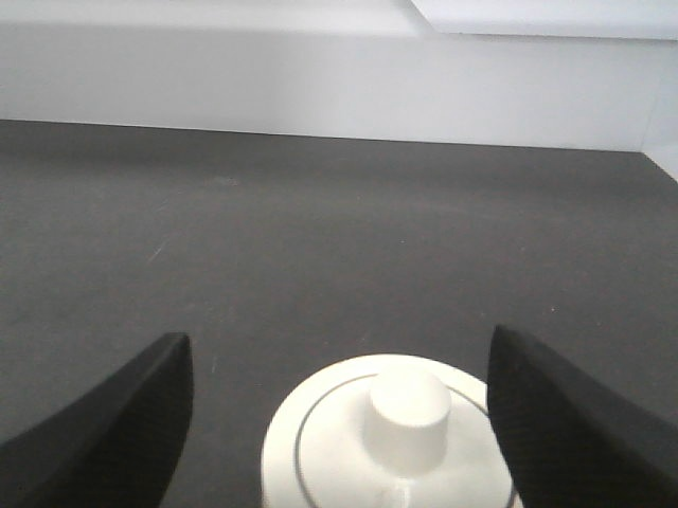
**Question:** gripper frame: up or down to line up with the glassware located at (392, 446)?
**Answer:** It's down in the gripper's frame.

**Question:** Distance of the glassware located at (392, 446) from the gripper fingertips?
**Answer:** It's 0.035 meters.

